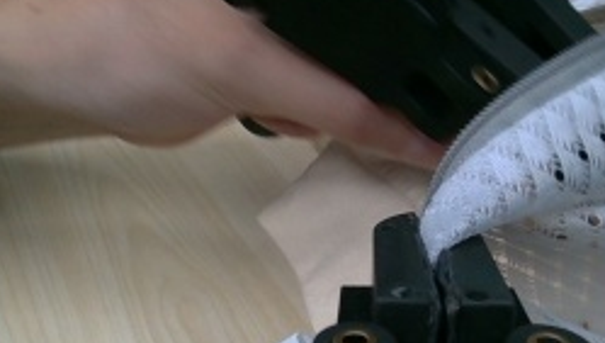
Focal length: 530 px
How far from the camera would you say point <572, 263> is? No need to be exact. 0.11 meters.
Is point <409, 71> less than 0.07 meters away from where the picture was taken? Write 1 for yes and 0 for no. 0
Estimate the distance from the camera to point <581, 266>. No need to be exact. 0.11 meters.
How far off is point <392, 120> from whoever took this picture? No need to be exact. 0.15 meters.
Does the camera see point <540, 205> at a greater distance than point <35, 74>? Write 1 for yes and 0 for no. 0
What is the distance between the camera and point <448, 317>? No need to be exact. 0.07 meters.
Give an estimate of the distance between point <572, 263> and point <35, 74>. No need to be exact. 0.17 meters.
